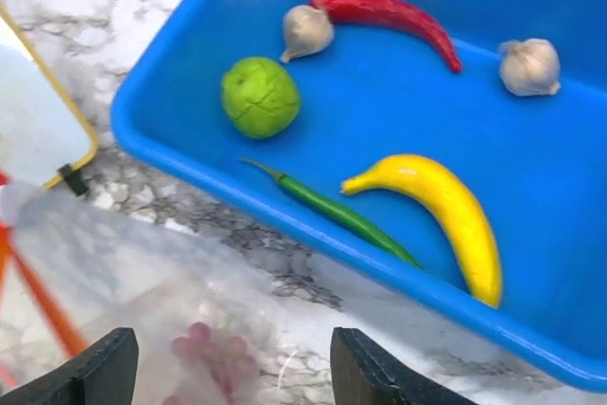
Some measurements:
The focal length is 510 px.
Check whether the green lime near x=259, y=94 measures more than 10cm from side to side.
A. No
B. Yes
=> A
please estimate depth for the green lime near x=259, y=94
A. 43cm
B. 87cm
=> A
